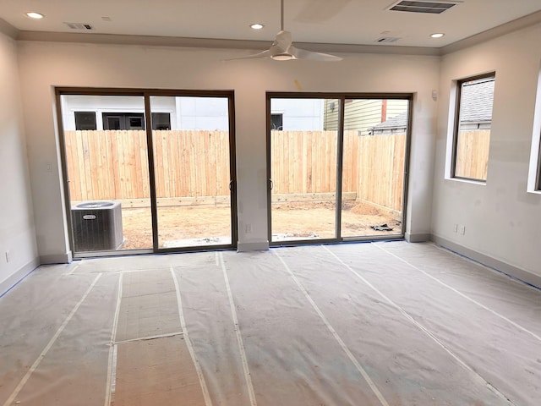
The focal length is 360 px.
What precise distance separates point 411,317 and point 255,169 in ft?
8.85

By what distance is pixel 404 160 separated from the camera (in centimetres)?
534

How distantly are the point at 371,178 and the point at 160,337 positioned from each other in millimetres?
4236

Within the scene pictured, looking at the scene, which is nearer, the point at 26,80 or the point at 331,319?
the point at 331,319

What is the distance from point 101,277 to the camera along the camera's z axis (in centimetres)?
404

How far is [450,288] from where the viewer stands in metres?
3.66

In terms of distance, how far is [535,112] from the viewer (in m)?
3.66

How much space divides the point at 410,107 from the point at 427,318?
3.29 metres

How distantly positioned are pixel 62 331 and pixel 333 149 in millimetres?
3938

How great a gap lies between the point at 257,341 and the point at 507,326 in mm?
2038

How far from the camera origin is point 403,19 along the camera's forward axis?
12.3 ft

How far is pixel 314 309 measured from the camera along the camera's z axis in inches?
127

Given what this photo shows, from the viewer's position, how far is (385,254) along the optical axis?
480 centimetres

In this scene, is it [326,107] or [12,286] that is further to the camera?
[326,107]

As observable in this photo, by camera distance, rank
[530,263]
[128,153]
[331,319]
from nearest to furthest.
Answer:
[331,319]
[530,263]
[128,153]

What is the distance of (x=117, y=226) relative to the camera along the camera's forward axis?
492 cm

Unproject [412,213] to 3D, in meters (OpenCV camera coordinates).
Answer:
(2.13, 0.16, 5.34)

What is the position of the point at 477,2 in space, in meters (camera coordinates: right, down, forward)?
(1.91, -1.84, 3.30)

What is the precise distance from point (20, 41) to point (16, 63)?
0.26 metres

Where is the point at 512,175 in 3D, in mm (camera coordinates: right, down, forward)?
(2663, -302, 3930)

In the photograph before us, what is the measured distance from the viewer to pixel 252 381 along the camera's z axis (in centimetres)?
225

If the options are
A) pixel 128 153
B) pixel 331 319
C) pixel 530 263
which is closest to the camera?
pixel 331 319

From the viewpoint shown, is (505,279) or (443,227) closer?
(505,279)
